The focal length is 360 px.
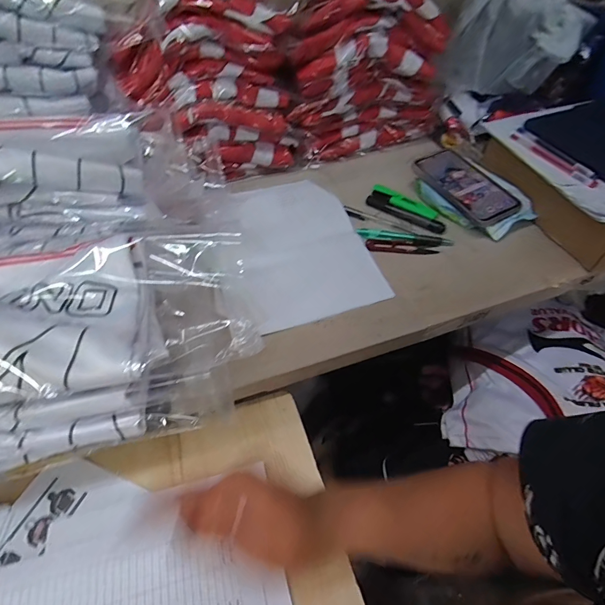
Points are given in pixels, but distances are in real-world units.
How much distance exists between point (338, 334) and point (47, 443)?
1.020ft

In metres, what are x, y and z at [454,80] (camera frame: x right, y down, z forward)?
(0.261, -0.381, 0.619)

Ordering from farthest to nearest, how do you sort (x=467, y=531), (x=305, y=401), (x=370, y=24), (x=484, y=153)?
(x=305, y=401) > (x=484, y=153) > (x=370, y=24) > (x=467, y=531)

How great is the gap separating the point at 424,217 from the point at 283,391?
13.22 inches

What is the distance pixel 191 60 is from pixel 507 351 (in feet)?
2.195

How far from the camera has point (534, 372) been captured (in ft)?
1.899

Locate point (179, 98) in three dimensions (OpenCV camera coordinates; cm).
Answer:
(-18.1, -30.0, 53.1)

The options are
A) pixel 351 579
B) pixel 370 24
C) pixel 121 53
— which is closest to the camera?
pixel 351 579

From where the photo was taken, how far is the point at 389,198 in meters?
0.582

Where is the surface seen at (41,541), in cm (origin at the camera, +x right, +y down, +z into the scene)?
(-25.4, 23.2, 35.2)

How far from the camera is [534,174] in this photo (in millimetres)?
511

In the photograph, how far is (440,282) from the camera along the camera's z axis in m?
0.489

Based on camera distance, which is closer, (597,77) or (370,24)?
(370,24)

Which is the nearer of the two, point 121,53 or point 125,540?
point 125,540

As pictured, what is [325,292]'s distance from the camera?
20.09 inches

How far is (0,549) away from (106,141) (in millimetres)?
459

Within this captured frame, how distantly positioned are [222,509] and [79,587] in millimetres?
241

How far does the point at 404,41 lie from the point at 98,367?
633 mm

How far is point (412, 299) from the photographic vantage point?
0.474 m

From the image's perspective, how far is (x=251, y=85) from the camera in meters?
0.559

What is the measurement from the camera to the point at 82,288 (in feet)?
1.168

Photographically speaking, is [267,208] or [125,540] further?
[267,208]

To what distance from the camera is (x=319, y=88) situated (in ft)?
1.922
